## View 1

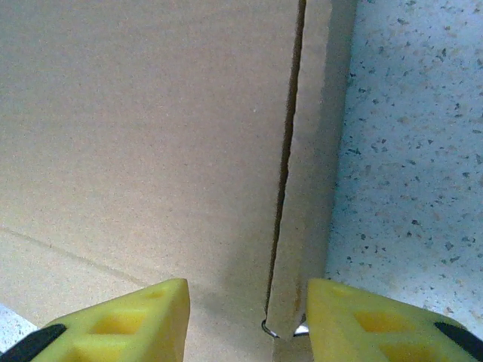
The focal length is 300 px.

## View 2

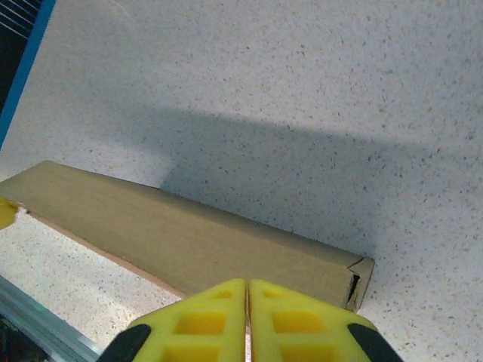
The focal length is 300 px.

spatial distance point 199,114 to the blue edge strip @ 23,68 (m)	0.532
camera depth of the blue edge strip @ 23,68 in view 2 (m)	0.663
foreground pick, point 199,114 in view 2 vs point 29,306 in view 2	point 199,114 in view 2
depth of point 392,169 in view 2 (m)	0.292
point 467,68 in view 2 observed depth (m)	0.282
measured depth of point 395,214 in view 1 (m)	0.123
